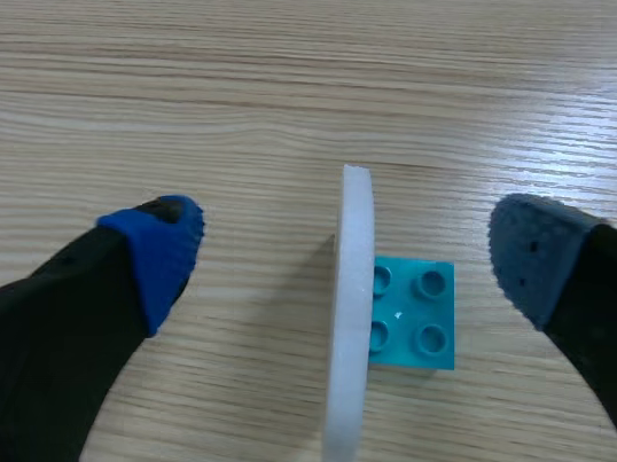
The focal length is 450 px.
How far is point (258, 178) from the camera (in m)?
0.175
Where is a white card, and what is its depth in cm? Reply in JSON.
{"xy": [357, 289], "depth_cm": 7.7}
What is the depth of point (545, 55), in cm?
17.9
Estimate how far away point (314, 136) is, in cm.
17.8
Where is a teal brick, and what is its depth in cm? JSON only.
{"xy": [412, 313], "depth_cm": 13.1}
